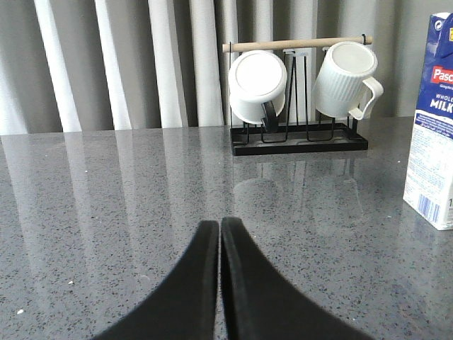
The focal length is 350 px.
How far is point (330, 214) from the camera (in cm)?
37.9
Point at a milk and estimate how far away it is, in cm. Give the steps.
Location: (433, 120)
Edge pixels: (427, 30), (427, 220)
Size in the image = 220 - 30 = 190 px
Physical size: about 19.2 cm
Distance from the camera = focal length * physical size / size in the image = 350 * 19.2 / 190 = 35.4 cm
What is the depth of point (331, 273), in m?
0.291
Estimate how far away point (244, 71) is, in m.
0.510
